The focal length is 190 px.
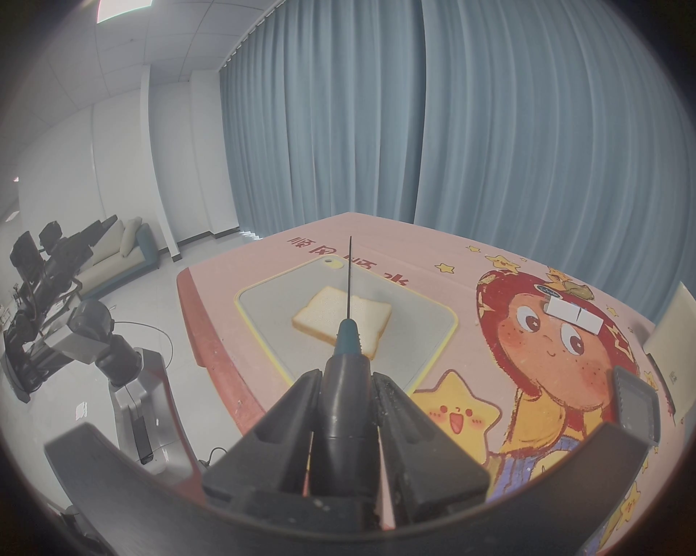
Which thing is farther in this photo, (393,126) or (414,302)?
(393,126)

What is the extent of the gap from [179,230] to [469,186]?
3.758 metres

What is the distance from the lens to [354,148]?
1066 millimetres

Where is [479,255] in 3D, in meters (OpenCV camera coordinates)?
(0.302, -0.052, 0.376)

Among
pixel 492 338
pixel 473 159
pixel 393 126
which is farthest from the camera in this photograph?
pixel 393 126

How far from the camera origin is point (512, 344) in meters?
0.172

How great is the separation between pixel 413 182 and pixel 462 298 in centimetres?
89.9

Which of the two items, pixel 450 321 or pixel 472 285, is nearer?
pixel 450 321

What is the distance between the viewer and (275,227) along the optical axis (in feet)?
6.889

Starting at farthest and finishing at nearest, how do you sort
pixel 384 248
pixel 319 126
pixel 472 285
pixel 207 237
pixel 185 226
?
pixel 207 237
pixel 185 226
pixel 319 126
pixel 384 248
pixel 472 285

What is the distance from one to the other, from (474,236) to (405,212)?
0.399 meters

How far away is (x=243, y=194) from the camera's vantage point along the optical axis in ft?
7.754

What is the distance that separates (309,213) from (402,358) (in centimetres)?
164.1

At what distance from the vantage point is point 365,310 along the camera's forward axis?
213 millimetres

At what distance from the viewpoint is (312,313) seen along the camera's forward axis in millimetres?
209

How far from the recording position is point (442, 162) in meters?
0.789

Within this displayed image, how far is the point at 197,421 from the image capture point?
2.050ft

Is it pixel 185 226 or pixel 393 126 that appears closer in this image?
pixel 393 126

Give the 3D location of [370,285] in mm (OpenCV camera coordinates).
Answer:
(35, 11, 277)

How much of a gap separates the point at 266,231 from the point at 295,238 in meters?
2.134

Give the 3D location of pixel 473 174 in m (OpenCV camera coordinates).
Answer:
(0.602, -0.493, 0.726)

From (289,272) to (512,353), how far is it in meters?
0.334

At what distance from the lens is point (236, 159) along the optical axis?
214.3cm
